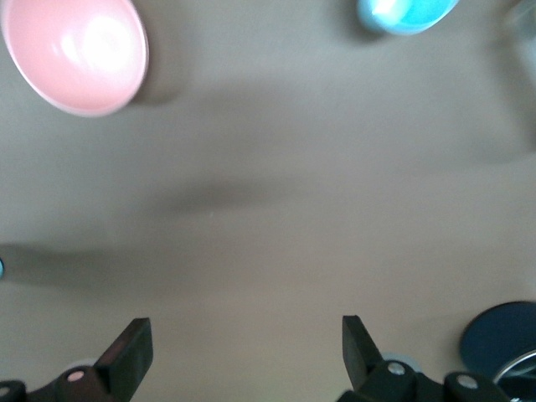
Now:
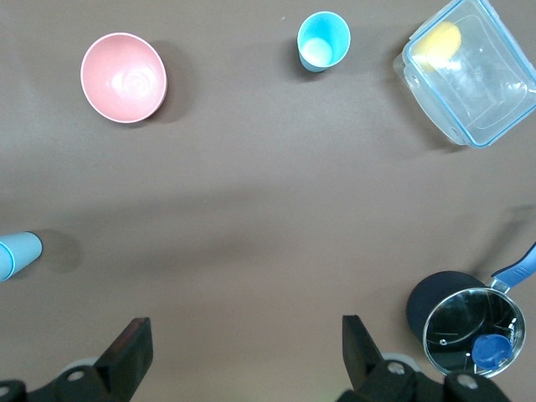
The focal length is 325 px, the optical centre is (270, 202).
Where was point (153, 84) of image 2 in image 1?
[127, 47]
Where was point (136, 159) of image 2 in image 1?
[113, 158]
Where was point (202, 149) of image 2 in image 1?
[206, 146]
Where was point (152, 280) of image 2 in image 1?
[149, 303]
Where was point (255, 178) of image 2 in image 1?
[281, 187]
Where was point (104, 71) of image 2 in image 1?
[47, 27]
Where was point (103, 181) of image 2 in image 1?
[72, 186]
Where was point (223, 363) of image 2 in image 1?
[237, 387]
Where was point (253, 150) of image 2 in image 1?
[279, 148]
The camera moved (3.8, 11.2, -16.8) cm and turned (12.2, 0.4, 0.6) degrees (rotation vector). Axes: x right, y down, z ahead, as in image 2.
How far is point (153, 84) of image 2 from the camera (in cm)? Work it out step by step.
In image 1: (127, 47)
Lens distortion: small
Without the rotation = (127, 47) rotated by (-12.2, -0.4, -0.6) degrees = (134, 126)
Disparity in y = 126 - 84 = 42 px
Pixels from centre = 126 - 202 = -76 px
Depth = (focal length · move down - pixels from centre · move ahead) / disparity = (325 · 11.2 - (-76) · (-16.8)) / 42 = (3640 - 1276.8) / 42 = 2363.2 / 42 = 56.3 cm
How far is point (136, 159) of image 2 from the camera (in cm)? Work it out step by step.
In image 1: (113, 158)
Lens distortion: small
Without the rotation = (113, 158) rotated by (-12.2, -0.4, -0.6) degrees = (111, 229)
Disparity in y = 229 - 159 = 70 px
Pixels from centre = 229 - 202 = 27 px
Depth = (focal length · move down - pixels from centre · move ahead) / disparity = (325 · 11.2 - 27 · (-16.8)) / 70 = (3640 - (-453.6)) / 70 = 4093.6 / 70 = 58.5 cm
